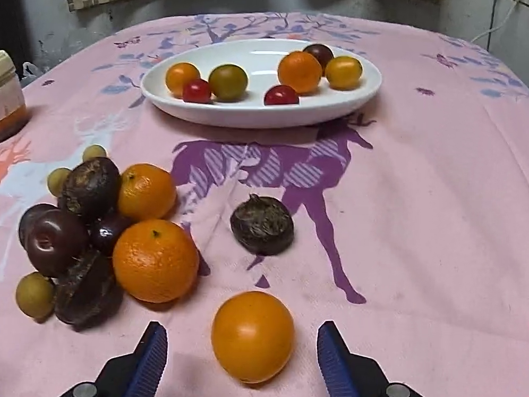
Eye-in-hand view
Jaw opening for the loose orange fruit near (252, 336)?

0.036 m

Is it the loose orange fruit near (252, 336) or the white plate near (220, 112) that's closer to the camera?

the loose orange fruit

